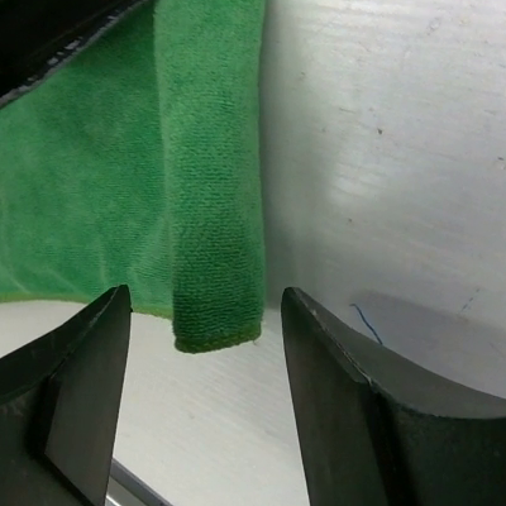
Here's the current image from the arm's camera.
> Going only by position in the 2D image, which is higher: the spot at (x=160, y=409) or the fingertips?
the fingertips
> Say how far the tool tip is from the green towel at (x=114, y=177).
78 mm
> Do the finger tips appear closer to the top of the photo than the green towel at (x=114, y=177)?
no
